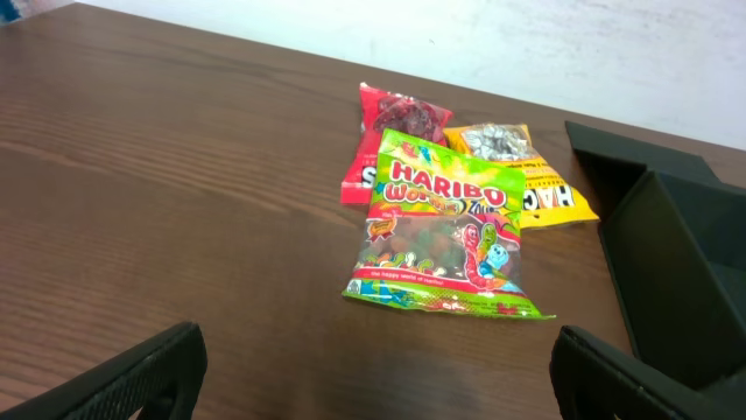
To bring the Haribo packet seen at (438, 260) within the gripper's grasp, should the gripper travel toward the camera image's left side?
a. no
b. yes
a. no
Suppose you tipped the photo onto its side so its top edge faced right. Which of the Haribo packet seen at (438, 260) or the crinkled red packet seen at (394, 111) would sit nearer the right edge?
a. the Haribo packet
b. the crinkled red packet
b. the crinkled red packet
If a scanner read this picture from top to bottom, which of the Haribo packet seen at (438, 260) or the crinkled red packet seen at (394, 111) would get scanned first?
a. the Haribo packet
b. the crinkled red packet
b. the crinkled red packet
